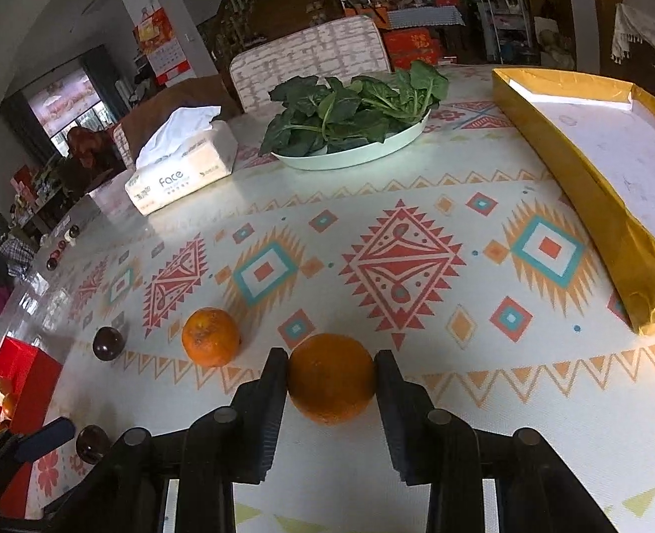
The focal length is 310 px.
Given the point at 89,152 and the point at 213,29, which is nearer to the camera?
the point at 213,29

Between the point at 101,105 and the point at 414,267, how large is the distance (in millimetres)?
6776

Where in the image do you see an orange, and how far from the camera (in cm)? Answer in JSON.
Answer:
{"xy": [330, 376], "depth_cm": 10.1}

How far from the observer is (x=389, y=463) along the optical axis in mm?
104

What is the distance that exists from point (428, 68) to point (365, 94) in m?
0.06

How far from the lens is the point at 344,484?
103mm

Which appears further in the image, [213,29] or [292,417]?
[213,29]

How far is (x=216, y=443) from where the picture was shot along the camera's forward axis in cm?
6.2

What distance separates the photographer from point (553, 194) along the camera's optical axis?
0.552 ft

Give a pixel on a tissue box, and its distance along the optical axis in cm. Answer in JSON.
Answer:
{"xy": [183, 178], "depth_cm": 32.5}

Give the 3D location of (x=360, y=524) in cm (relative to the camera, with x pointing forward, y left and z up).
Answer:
(8.9, -1.3, -10.1)

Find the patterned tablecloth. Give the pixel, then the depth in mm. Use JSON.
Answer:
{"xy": [432, 214], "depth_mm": 192}

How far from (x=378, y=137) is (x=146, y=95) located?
3005mm

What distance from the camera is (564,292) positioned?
0.405 feet

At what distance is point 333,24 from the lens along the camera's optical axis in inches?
23.48

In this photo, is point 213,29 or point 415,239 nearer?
point 415,239

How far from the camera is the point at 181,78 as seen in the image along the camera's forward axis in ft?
6.54

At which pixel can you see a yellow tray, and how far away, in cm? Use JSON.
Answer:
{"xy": [581, 183], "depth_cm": 13.2}

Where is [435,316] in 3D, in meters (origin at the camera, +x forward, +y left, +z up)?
(0.143, -0.053, -0.024)

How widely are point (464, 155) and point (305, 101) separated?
6.00 inches

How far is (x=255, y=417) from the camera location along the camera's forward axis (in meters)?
0.07
